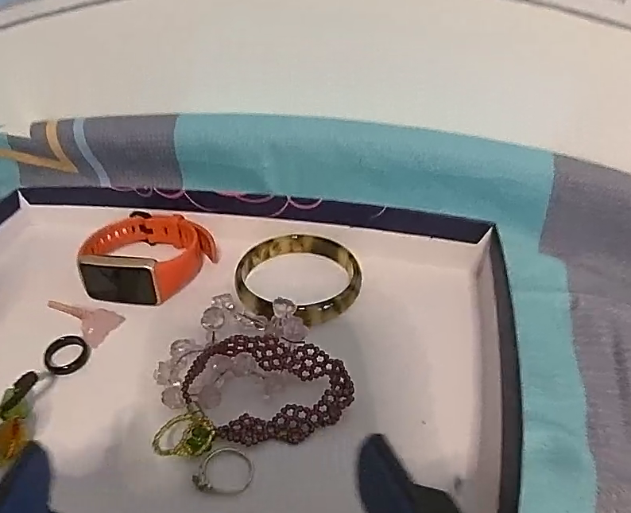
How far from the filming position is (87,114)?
1.156 ft

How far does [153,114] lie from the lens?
340mm

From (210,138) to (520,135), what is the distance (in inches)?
8.14

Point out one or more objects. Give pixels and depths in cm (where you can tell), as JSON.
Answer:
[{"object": "tortoiseshell bangle", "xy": [299, 281]}, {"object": "black ring", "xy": [70, 354]}, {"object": "orange smartwatch", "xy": [140, 265], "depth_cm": 21.5}, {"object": "green-and-yellow bead charm", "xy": [9, 428], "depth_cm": 15.5}, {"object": "purple beaded bracelet", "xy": [279, 400]}, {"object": "silver ring", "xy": [227, 472]}]

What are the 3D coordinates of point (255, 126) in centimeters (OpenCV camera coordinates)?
(-3.7, -8.8, 31.9)

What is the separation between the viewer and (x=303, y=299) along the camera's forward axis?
232 mm

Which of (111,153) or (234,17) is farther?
(111,153)

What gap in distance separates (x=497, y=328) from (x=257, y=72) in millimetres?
220

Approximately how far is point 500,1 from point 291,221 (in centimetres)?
18.6

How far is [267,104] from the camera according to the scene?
32.2 cm

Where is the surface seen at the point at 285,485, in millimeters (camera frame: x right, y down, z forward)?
(-8, 78, 155)

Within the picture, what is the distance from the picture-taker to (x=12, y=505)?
6.8 cm

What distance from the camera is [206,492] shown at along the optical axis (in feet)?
0.494

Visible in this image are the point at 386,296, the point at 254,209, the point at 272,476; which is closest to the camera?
the point at 272,476

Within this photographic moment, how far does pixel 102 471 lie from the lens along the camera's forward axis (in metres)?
0.154

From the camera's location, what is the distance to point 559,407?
0.599 ft

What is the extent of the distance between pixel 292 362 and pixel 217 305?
5.5 centimetres

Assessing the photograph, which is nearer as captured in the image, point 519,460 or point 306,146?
point 519,460
